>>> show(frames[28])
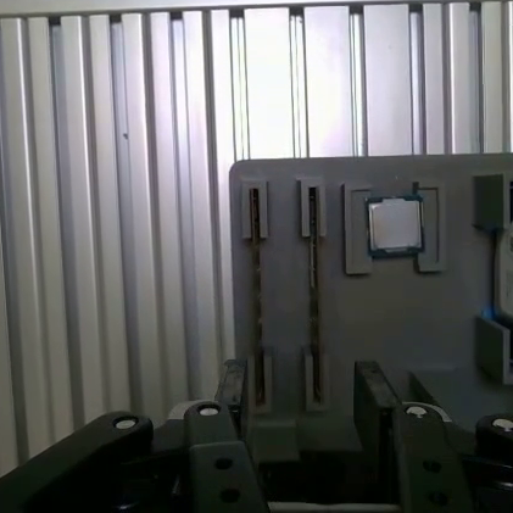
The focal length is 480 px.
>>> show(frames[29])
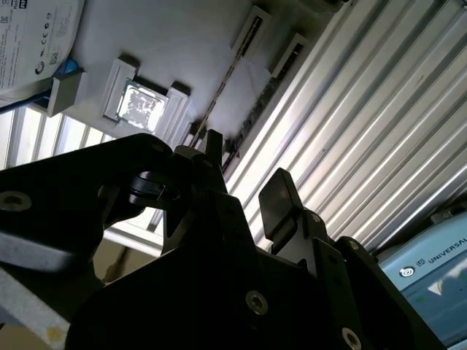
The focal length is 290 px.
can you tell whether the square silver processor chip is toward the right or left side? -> left
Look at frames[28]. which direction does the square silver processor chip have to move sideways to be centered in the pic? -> left
